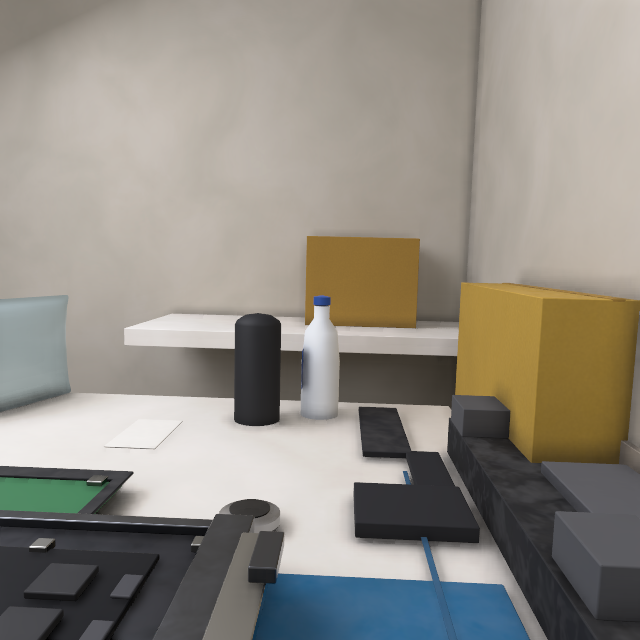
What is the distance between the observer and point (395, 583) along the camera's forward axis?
612mm

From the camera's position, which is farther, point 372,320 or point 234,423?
point 372,320

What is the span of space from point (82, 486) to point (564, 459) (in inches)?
28.34

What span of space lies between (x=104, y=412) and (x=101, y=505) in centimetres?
57.3

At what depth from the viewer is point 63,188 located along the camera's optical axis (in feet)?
6.373

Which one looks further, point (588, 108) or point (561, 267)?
point (561, 267)

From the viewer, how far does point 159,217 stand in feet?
6.360

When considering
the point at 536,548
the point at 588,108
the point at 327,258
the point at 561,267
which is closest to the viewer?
the point at 536,548

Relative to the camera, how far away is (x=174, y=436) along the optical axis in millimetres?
1116

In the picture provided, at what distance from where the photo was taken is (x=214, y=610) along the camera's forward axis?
1.533 feet

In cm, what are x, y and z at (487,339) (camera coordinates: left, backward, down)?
(-33.5, -109.1, 3.9)

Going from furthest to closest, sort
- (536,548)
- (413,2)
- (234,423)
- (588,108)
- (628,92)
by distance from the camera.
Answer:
(413,2)
(234,423)
(588,108)
(628,92)
(536,548)

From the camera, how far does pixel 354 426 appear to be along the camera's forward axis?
1214mm

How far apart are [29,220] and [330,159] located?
110.2 centimetres

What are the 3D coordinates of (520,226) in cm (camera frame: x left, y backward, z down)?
(-49.4, -134.3, -23.0)

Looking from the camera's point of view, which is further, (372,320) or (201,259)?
(201,259)

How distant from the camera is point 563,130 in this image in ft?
3.583

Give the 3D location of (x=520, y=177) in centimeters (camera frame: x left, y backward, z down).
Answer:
(-49.8, -135.4, -35.4)

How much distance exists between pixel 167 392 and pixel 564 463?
153.3 centimetres

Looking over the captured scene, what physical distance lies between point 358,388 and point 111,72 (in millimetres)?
1406

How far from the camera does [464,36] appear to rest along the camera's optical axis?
1827 millimetres

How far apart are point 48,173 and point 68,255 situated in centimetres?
29.6

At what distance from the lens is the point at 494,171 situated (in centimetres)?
159.4
